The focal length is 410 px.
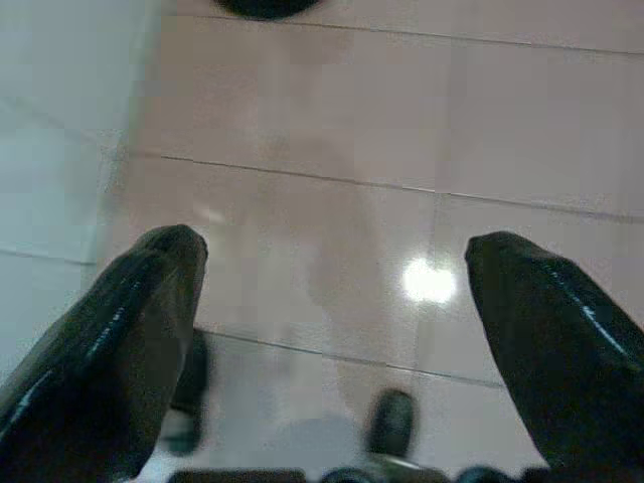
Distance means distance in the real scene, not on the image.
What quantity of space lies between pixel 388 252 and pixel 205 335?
1.083ft

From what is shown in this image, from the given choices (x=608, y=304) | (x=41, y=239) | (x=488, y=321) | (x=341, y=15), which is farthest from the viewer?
(x=341, y=15)

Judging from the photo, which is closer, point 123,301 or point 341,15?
point 123,301

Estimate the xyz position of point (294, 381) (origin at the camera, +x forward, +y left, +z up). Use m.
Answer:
(0.643, 0.045, -0.231)

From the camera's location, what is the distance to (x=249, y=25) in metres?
0.811

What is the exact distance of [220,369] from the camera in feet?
2.171

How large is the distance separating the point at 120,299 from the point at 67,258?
0.699 meters

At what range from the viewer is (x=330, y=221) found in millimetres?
679

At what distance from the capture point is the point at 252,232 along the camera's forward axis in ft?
2.270

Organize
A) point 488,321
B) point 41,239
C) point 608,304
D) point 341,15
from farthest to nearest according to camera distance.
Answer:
point 341,15
point 41,239
point 488,321
point 608,304

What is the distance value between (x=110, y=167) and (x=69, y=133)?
0.109 metres

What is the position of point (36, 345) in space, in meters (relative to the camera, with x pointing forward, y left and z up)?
(0.062, 0.044, -0.017)

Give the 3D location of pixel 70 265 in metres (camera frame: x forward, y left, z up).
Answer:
(0.668, 0.414, -0.049)

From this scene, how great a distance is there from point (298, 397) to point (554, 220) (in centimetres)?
49.0

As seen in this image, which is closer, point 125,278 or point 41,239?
point 125,278

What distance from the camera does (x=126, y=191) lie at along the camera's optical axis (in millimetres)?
743

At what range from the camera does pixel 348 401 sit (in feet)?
2.059

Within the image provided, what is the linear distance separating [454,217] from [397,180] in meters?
0.109

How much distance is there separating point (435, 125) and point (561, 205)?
0.239m

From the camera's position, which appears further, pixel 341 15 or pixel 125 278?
pixel 341 15

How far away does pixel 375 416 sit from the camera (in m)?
0.617

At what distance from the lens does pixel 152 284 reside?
0.235 ft

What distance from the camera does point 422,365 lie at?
621mm
